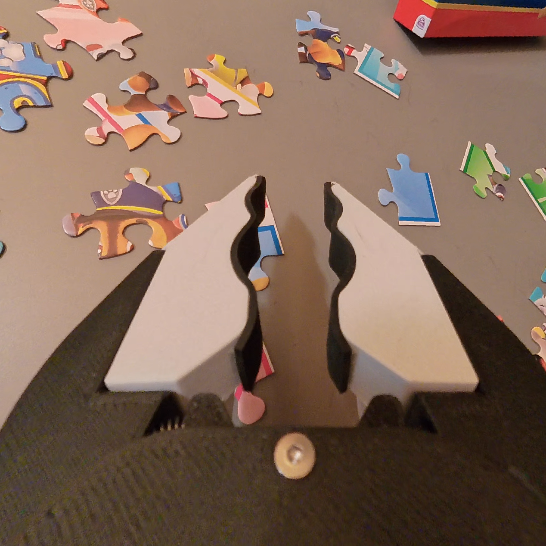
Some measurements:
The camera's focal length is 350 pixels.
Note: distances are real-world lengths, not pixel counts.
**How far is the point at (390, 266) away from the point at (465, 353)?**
Around 1.1 inches.

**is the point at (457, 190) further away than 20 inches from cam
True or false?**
false

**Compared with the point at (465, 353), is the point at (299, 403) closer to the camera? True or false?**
false

